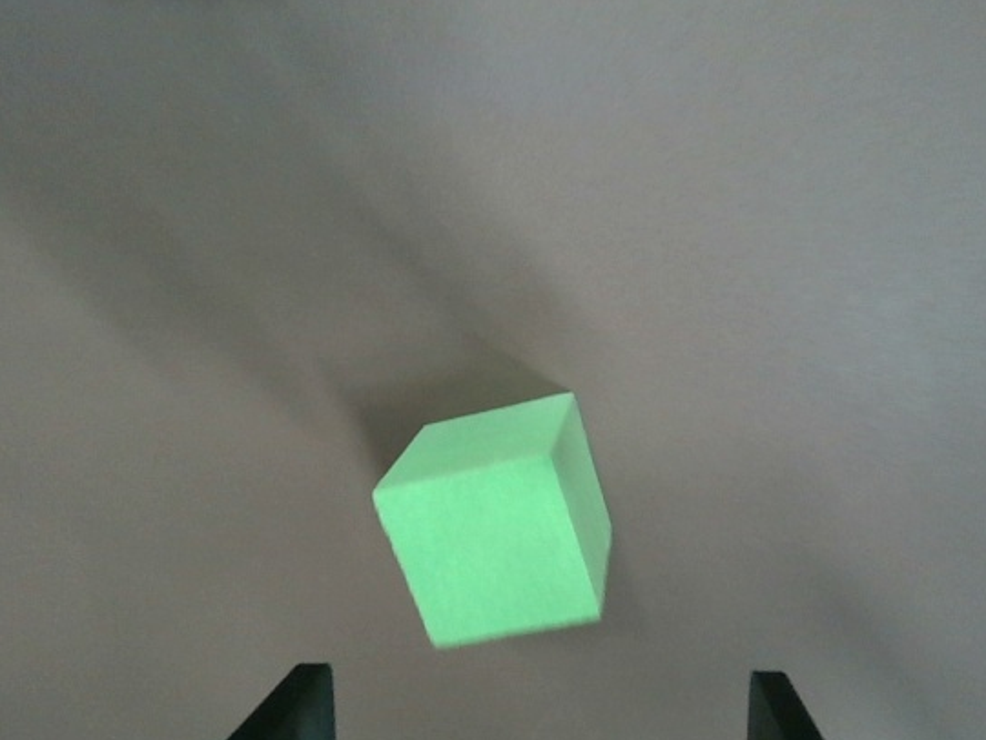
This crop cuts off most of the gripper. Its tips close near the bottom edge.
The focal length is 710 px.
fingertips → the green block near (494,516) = 6 cm
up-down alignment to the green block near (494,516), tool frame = 4 cm up
